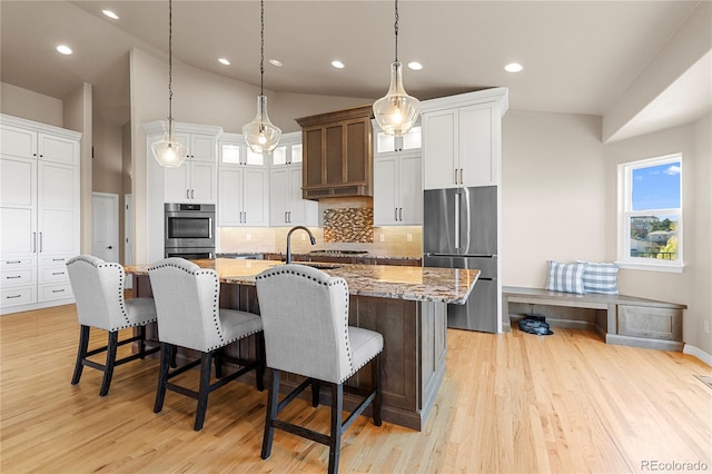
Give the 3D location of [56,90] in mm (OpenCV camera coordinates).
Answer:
(-5137, -2507, 6012)

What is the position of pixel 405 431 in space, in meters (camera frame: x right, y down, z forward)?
(0.28, 1.10, 2.00)

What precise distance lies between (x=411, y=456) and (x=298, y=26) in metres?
3.80

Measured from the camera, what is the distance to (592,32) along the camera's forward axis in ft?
8.82

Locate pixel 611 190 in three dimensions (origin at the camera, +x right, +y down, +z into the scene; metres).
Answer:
(3.00, -0.54, 4.12)

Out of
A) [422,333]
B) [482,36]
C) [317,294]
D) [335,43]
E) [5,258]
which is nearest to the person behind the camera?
[317,294]

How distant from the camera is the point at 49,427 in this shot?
206 centimetres

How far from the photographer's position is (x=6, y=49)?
488 centimetres

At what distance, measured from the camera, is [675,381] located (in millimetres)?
2701

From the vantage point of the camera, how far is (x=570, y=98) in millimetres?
3879

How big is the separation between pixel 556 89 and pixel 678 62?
49.9 inches

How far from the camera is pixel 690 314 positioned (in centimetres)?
331

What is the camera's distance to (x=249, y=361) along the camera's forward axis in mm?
2621

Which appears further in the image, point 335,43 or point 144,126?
point 144,126

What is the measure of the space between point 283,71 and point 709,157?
4876mm

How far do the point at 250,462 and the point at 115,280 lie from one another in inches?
61.4

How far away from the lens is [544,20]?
267 cm

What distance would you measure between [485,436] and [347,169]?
3691 mm

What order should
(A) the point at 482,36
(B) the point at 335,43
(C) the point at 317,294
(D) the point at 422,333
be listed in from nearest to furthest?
(C) the point at 317,294 → (D) the point at 422,333 → (A) the point at 482,36 → (B) the point at 335,43

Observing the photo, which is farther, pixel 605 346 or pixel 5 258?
pixel 5 258

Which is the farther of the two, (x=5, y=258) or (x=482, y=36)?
(x=5, y=258)

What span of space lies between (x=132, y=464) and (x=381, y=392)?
130cm

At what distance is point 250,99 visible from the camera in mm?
6234
